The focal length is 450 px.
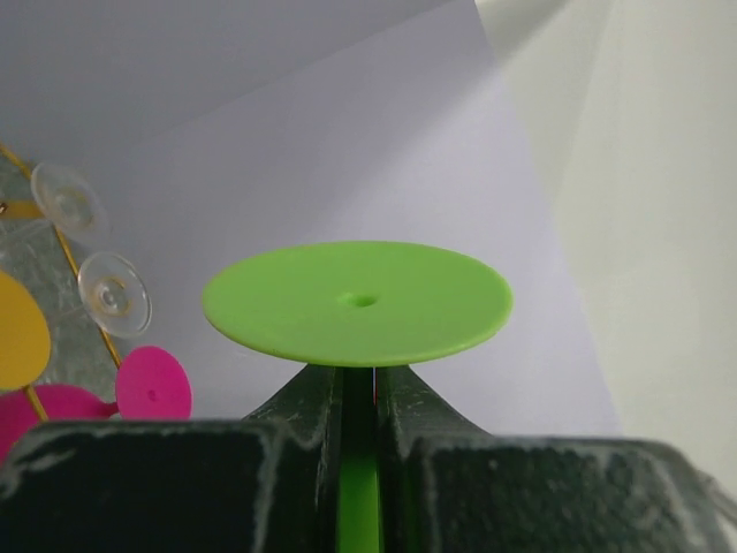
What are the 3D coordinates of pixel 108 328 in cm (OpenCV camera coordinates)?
(-18.8, 3.6, 32.6)

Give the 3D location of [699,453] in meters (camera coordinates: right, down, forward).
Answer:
(0.719, 0.376, 0.964)

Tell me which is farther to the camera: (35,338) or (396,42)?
(396,42)

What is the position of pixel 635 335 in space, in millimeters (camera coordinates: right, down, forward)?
(563, 118, 939)

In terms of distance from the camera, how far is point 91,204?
13.97 inches

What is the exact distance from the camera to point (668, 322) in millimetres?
933

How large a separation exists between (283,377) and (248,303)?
826 millimetres

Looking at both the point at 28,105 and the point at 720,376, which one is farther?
the point at 720,376

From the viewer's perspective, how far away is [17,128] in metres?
0.692

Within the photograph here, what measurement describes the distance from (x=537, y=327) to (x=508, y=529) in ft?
3.003

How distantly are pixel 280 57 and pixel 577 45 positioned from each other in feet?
1.895

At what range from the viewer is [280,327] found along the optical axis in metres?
0.093

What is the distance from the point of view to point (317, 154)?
86.2 cm

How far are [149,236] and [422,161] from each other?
0.554 metres

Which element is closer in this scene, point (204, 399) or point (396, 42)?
point (396, 42)

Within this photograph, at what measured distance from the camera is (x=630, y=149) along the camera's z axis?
0.898 metres

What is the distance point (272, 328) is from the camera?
0.303 feet

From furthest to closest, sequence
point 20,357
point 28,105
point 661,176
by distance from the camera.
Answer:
point 661,176 > point 28,105 > point 20,357

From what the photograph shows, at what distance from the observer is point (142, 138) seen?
0.869 metres

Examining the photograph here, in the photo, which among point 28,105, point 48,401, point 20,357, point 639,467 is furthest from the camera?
point 28,105

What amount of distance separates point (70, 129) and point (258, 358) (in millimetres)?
518

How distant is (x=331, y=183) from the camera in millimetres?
865

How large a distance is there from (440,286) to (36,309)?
268 millimetres
